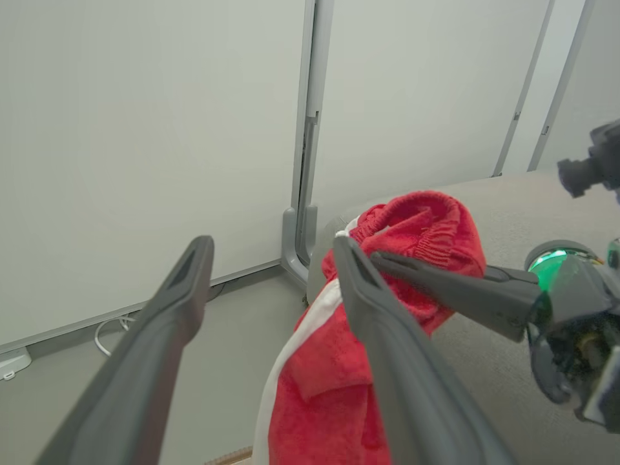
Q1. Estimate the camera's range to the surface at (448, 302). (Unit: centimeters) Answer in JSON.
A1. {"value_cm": 15.8}

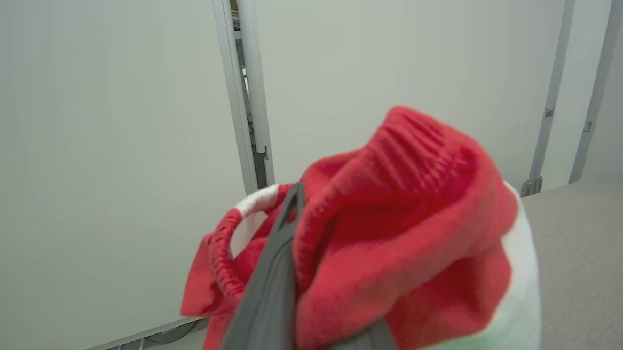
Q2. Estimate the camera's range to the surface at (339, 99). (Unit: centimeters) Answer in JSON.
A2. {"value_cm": 63.1}

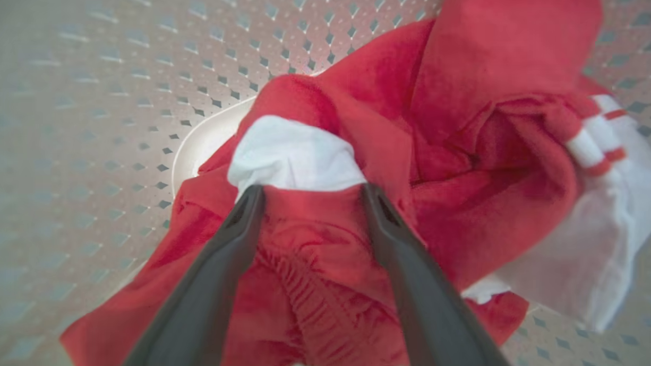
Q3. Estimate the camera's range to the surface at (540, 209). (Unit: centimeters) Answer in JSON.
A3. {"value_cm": 8.0}

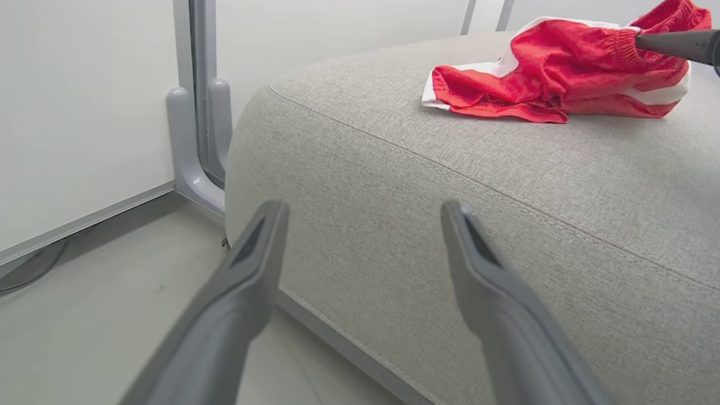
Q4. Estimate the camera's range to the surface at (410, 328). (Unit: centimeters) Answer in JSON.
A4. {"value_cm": 36.8}

